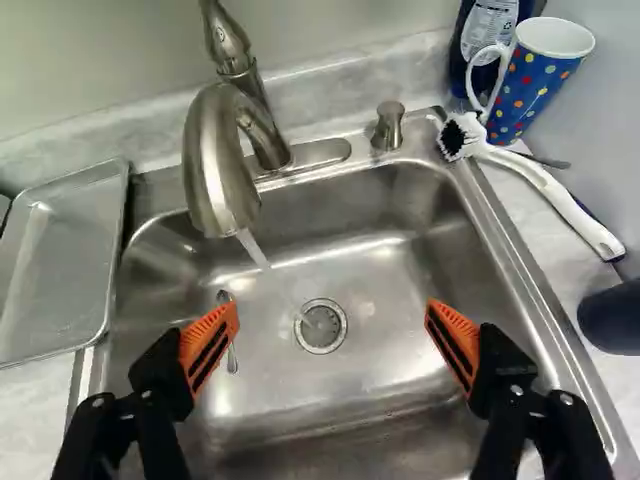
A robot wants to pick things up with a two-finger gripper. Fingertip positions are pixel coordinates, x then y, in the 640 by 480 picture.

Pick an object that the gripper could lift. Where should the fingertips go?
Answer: [[369, 127], [408, 128]]

